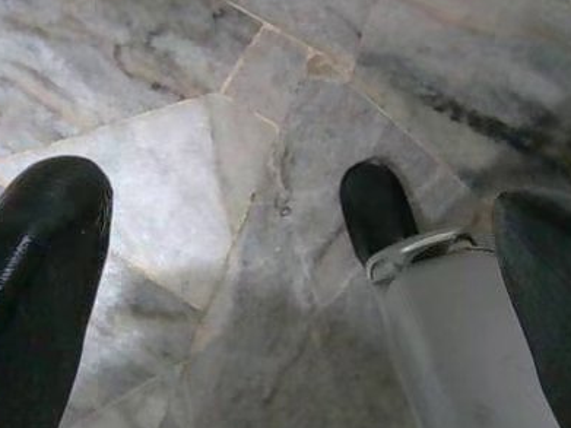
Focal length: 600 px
(1) Depth estimate for pixel x=199, y=193, please.
Solution: 652 mm
(2) What's the range from the camera to pixel x=419, y=116?
Solution: 628 mm
(3) Pixel x=462, y=224 is how far from the camera?
Solution: 641 mm
(4) How much distance separates the camera from pixel x=124, y=348?
Solution: 681 mm
